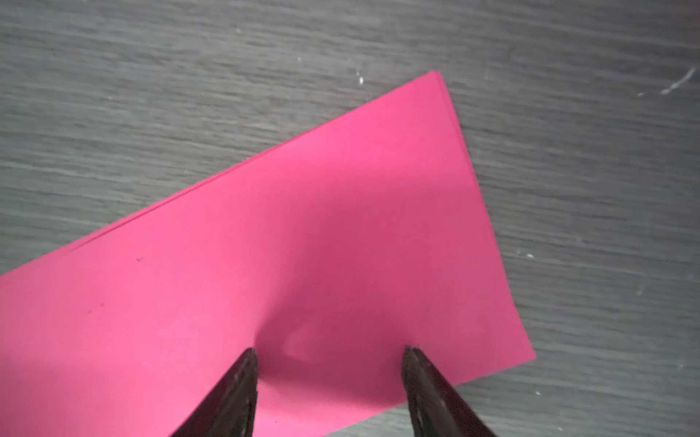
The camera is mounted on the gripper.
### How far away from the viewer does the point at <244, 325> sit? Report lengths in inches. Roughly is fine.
4 inches

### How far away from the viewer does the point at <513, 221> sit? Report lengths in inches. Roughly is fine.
3 inches

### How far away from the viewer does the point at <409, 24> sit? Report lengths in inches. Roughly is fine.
3 inches

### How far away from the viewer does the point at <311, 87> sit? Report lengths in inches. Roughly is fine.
3 inches

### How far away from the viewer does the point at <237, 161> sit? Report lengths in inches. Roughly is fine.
3 inches

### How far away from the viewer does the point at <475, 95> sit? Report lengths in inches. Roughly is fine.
3 inches

